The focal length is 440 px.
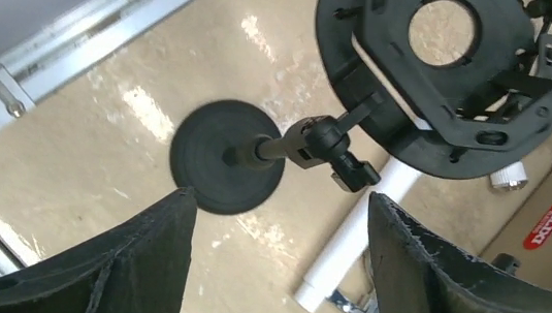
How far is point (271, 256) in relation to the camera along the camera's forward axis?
44.6cm

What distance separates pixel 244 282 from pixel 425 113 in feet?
1.080

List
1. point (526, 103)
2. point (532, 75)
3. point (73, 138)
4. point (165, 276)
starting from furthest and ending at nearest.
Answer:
point (73, 138), point (532, 75), point (526, 103), point (165, 276)

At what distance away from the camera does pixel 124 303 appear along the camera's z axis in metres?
0.088

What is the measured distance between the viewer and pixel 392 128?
178mm

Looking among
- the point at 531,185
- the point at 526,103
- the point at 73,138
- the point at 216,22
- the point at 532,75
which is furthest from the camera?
the point at 531,185

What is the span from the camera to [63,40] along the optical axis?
0.417 m

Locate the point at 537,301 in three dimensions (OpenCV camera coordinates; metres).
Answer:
(0.036, 0.020, 0.060)

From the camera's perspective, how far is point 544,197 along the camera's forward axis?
49.7 cm

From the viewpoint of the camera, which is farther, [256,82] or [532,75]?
[256,82]

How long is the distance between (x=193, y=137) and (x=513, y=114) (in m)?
0.303

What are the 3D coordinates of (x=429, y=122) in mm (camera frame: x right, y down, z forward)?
(54, -12, 151)

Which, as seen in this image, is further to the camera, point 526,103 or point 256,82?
point 256,82

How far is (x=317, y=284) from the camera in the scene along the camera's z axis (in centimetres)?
43.3

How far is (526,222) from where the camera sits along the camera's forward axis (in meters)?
0.486

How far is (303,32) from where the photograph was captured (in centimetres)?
45.9

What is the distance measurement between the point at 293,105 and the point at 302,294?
186mm

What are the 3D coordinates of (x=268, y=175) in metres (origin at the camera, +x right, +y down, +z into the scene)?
(-0.006, 0.017, 0.431)

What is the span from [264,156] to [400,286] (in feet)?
0.626

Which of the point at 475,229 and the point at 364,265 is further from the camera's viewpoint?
the point at 475,229

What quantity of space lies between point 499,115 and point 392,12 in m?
0.062

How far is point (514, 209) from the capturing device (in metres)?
0.523

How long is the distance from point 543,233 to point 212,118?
1.180 ft
